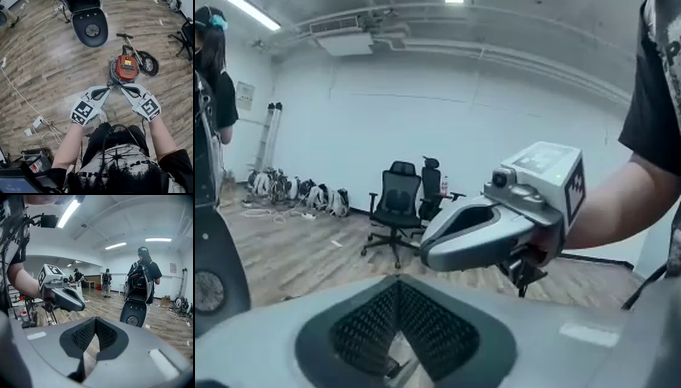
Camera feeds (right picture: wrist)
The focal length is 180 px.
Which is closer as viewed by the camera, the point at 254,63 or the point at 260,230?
the point at 260,230

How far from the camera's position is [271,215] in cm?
191.2

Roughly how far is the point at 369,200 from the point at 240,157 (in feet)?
10.469

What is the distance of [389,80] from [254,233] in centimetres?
304.8

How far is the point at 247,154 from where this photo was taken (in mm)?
2632

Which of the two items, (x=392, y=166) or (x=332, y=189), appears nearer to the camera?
(x=392, y=166)

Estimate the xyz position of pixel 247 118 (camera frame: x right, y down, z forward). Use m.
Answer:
(-3.960, -1.665, 2.399)

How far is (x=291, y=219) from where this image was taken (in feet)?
6.652

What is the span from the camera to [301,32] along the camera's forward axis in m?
2.000

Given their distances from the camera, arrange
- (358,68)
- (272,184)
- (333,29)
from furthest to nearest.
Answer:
(358,68) > (272,184) > (333,29)

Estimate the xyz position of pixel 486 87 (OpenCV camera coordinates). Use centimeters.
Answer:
(83.5, -166.4, 271.1)

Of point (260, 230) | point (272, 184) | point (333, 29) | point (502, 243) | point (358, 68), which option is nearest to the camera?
point (502, 243)

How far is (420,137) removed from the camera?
2.829m

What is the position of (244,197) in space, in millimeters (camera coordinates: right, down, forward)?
(-3317, 98, 2079)

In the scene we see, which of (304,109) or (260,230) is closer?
(260,230)

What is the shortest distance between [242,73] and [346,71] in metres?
2.327

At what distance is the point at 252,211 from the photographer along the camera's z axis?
1.795m

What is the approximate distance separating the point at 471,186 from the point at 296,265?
8.204 ft

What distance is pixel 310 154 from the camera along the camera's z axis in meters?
2.911

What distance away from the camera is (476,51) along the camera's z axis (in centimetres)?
224.3

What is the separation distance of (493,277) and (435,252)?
7.012 feet

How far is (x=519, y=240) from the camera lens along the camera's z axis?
171mm

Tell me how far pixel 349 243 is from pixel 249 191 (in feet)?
8.760
